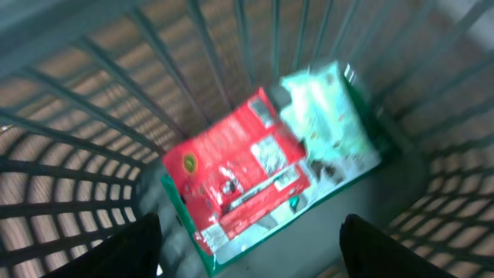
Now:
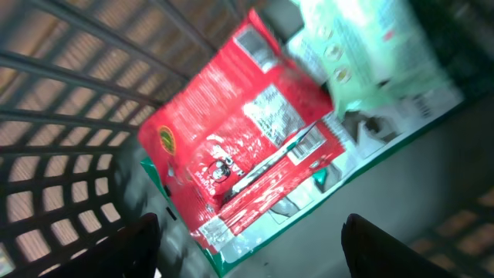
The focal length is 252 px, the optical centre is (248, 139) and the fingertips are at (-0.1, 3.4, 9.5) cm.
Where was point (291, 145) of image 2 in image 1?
[276, 177]
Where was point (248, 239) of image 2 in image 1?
[238, 245]
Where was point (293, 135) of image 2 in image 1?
[279, 170]
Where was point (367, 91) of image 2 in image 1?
[326, 149]
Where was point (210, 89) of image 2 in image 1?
[228, 133]
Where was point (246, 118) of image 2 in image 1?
[251, 155]
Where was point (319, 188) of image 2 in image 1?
[292, 210]
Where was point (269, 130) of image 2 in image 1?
[265, 165]
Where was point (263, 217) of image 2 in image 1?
[251, 228]
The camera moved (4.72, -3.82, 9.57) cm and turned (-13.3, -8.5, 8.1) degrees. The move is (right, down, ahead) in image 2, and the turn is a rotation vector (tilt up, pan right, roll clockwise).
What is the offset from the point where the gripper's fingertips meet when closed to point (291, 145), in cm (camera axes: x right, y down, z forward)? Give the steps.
Same point in image 1: (276, 177)
Lens distortion: small
Without the rotation = (276, 177) rotated by (13.3, 8.5, -8.1) degrees = (316, 111)
Parallax in y = 111 - 145 = -34 px
Pixels from centre = 111 - 139 = -28 px
Depth = (focal length * move down - pixels from centre * move ahead) / parallax = (252 * (-3.82) - (-28) * 9.57) / (-34) = (-962.64 - (-267.96)) / (-34) = -694.68 / (-34) = 20.4 cm
Right of the camera = (x - centre x) * depth / focal length = (291 - 248) * 20.4 / 252 = 3.5 cm
Down from the camera = (y - centre y) * depth / focal length = (145 - 139) * 20.4 / 252 = 0.5 cm
From the fingertips = (right, down, depth) - fingertips = (3.5, 0.5, 20.4) - (-0.1, 3.4, 9.5) = (3.6, -2.9, 10.9) cm
Would the fingertips close on that exact spot? no
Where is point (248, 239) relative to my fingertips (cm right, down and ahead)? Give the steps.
Same point in image 1: (238, 245)
Lens distortion: small
Without the rotation = (238, 245) rotated by (13.3, 8.5, -8.1) degrees = (285, 180)
Parallax in y = 180 - 239 = -59 px
Pixels from centre = 180 - 139 = 41 px
Depth = (focal length * move down - pixels from centre * move ahead) / parallax = (252 * (-3.82) - 41 * 9.57) / (-59) = (-962.64 - 392.37) / (-59) = -1355.01 / (-59) = 23.0 cm
Right of the camera = (x - centre x) * depth / focal length = (248 - 248) * 23.0 / 252 = 0.0 cm
Down from the camera = (y - centre y) * depth / focal length = (239 - 139) * 23.0 / 252 = 9.1 cm
From the fingertips = (right, down, depth) - fingertips = (0.0, 9.1, 23.0) - (-0.1, 3.4, 9.5) = (0.1, 5.7, 13.5) cm
Would the fingertips close on that exact spot? no
